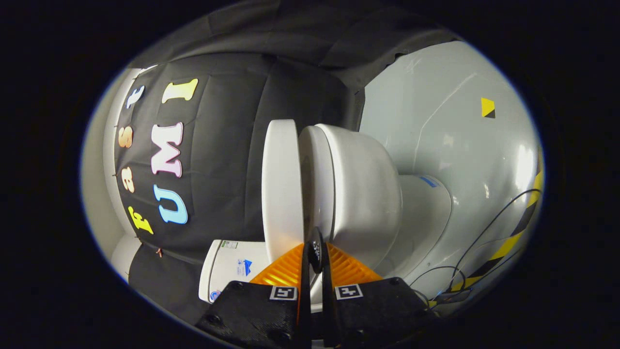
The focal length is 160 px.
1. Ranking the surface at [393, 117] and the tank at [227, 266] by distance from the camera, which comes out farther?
surface at [393, 117]
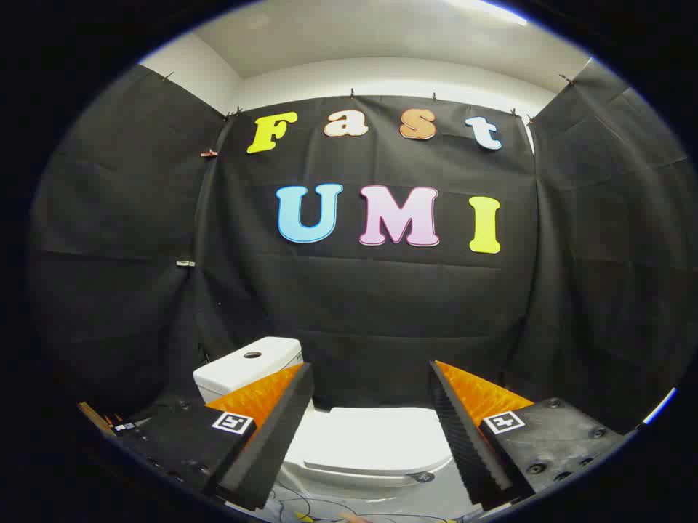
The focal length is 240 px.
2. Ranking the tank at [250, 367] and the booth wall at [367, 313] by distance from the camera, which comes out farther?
booth wall
